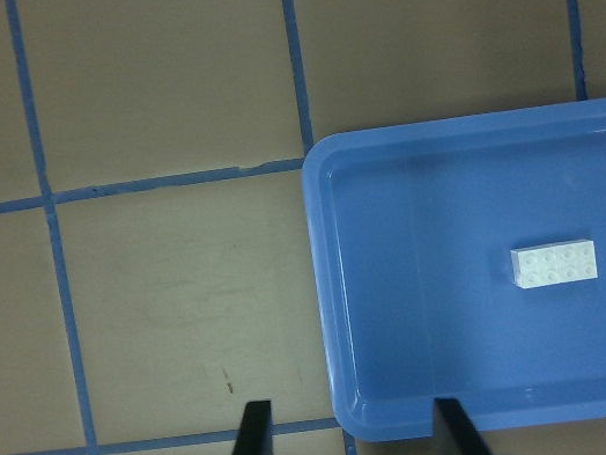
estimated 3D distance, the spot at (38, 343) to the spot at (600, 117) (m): 0.53
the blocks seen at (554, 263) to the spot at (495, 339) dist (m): 0.09
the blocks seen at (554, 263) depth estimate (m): 0.45
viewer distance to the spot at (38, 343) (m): 0.50
